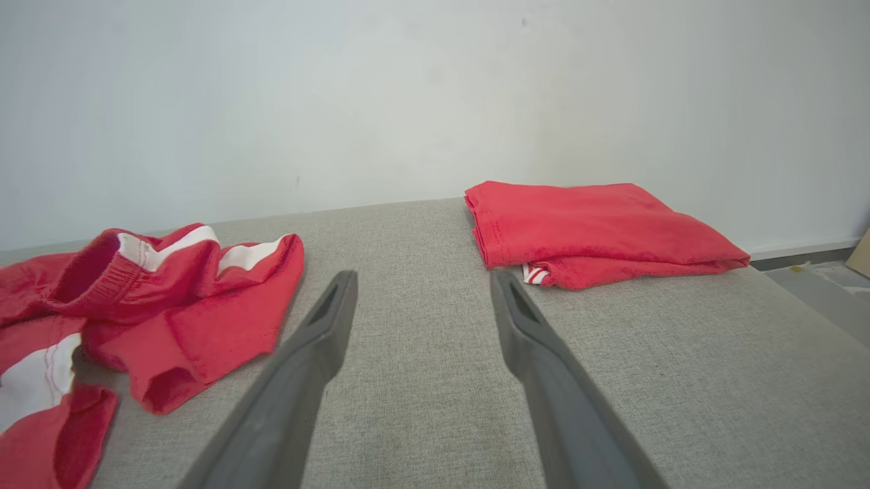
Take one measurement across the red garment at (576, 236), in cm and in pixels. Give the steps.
Physical span ≈ 21.3 cm
Endpoints: (474, 234), (726, 239)
Span in the image = sqrt((726 - 474)^2 + (239 - 234)^2) = 252 px
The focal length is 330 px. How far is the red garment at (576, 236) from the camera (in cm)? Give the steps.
Distance from the camera = focal length * physical span / span in the image = 330 * 21.3 / 252 = 27.9 cm
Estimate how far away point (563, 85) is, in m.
0.516
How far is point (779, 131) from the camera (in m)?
0.587
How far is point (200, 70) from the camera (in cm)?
46.2
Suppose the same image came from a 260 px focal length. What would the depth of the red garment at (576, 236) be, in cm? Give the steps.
Distance from the camera = focal length * physical span / span in the image = 260 * 21.3 / 252 = 22.0 cm
